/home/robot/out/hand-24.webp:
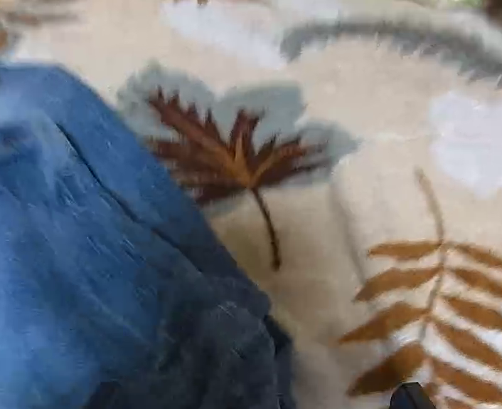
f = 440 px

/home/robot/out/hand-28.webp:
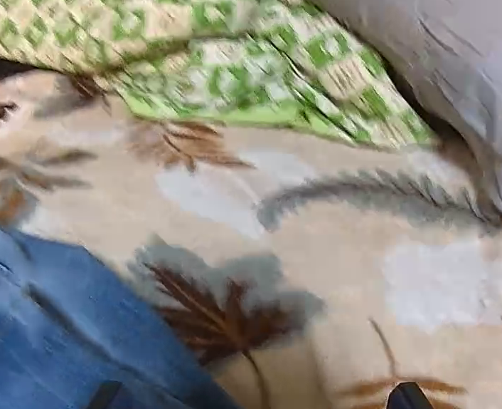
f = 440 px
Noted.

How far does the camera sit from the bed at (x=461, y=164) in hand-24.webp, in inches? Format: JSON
{"result_in": 9.1}
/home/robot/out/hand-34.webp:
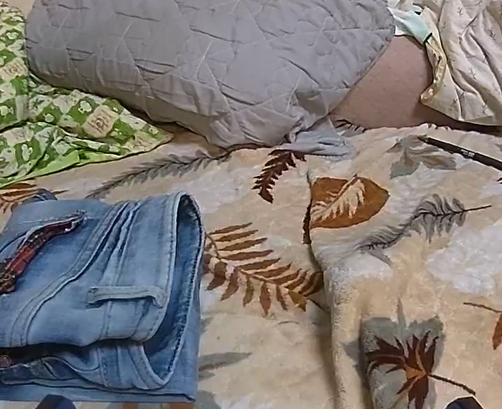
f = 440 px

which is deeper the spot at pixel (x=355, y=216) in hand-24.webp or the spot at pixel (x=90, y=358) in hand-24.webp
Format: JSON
{"result": "spot at pixel (x=355, y=216) in hand-24.webp"}
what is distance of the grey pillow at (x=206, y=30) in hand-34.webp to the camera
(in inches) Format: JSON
{"result_in": 24.0}
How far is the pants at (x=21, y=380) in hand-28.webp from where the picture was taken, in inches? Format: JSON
{"result_in": 7.1}
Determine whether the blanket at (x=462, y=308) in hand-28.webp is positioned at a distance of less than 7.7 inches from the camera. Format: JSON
{"result": false}
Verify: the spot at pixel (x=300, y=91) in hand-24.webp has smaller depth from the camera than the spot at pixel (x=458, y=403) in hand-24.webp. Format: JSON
{"result": false}
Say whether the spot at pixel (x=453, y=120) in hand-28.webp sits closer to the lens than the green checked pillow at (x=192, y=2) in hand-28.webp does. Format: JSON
{"result": true}
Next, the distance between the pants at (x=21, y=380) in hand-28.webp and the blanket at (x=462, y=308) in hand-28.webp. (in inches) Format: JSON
{"result_in": 11.4}
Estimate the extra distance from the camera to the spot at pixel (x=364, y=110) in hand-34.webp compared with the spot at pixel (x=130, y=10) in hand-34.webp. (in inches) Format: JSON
{"result_in": 4.3}
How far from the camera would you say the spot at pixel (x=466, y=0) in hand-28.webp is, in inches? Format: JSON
{"result_in": 12.7}
